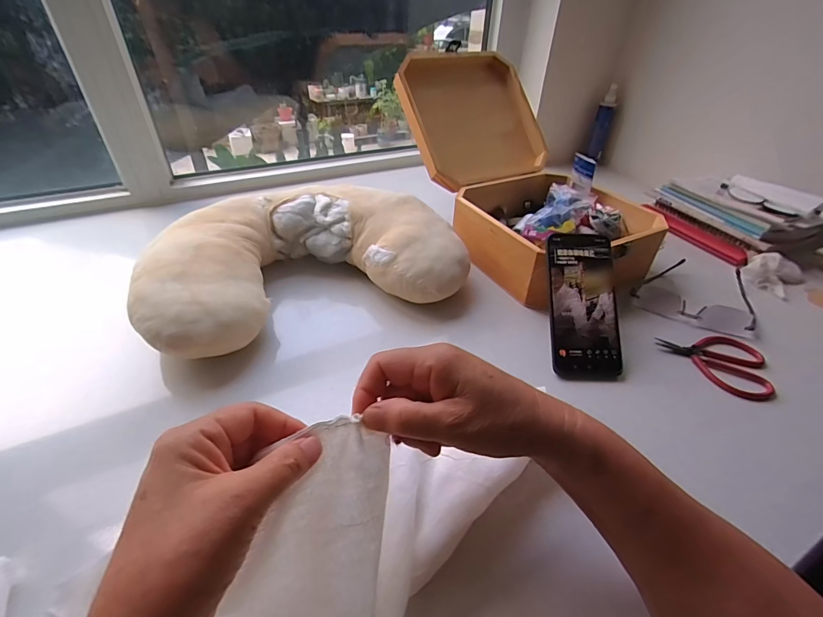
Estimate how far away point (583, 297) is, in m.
0.439
